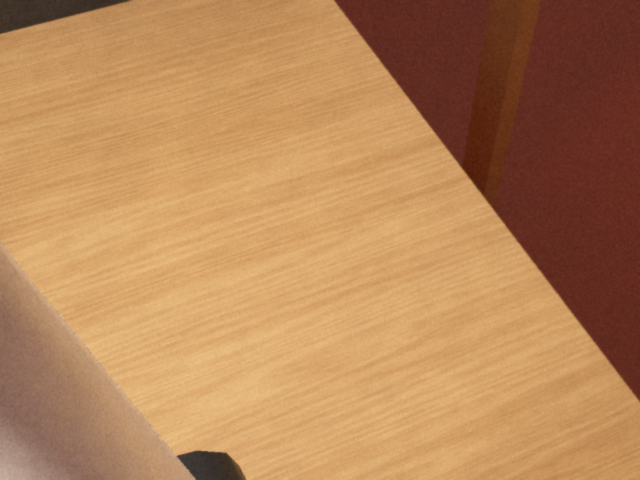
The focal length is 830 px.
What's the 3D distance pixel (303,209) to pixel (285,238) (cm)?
3.5
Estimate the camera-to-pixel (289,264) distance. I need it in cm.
67.8
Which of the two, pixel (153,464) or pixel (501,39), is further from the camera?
pixel (501,39)
